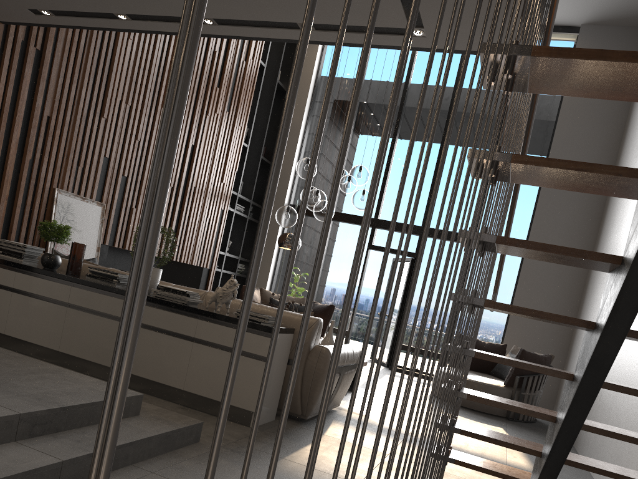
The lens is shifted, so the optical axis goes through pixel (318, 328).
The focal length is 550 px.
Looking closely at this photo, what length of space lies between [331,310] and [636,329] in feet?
14.2

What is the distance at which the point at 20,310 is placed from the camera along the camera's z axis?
436 cm

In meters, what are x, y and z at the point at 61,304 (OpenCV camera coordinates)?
(-2.00, -0.18, 4.25)

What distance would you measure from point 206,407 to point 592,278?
20.2ft

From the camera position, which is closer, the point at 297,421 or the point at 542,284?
the point at 297,421

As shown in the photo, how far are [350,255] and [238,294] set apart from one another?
2218mm

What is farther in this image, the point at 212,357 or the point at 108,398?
the point at 212,357

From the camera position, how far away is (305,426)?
408cm

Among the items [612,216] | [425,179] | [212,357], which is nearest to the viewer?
[212,357]

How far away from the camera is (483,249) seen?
7.04 ft

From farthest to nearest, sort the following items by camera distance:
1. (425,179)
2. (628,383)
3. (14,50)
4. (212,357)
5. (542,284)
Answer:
(425,179), (542,284), (14,50), (628,383), (212,357)

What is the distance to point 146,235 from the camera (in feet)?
0.85

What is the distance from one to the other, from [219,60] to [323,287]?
162 inches

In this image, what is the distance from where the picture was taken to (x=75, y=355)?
13.7 feet

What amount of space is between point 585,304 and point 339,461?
7.95 metres

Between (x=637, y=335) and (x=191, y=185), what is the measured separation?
22.1 ft

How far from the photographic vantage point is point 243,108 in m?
8.47

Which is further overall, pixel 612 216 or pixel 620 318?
pixel 612 216

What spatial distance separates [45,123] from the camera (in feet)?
17.3

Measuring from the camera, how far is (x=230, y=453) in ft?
10.1

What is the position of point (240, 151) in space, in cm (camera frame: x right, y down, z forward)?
(-124, -281, 867)

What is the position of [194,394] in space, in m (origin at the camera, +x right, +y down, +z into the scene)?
(-0.88, 0.47, 3.86)

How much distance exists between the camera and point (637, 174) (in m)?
1.62
